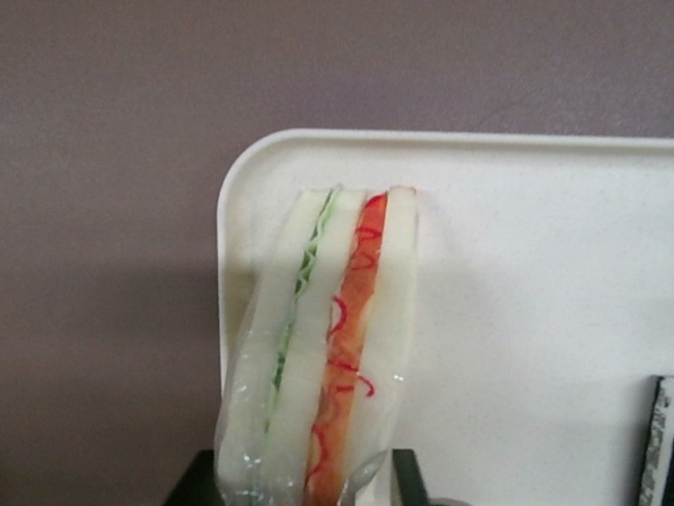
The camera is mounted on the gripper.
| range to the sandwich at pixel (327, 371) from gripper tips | 3 centimeters |
